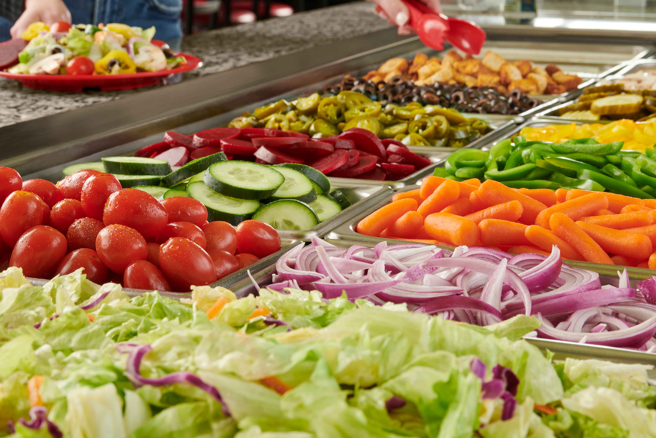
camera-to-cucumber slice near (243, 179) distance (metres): 0.681
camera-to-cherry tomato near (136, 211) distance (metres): 0.565
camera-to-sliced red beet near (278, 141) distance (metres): 0.786
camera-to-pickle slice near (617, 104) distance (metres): 0.902
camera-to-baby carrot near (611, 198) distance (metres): 0.666
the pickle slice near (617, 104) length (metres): 0.044
